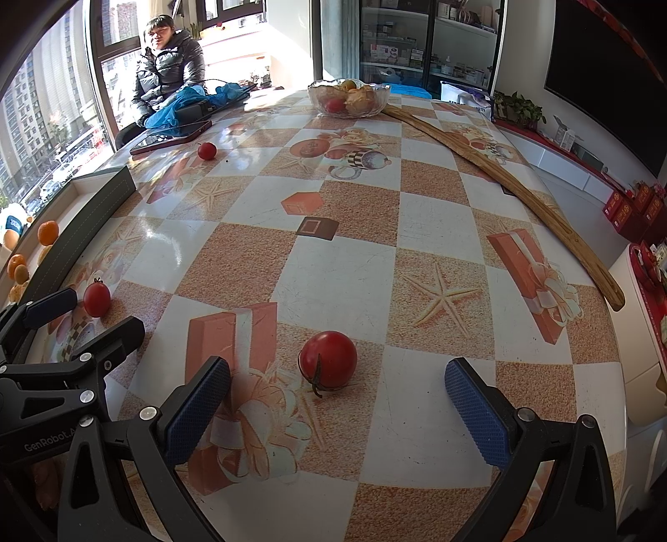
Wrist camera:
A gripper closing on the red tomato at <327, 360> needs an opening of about 0.9 inches.
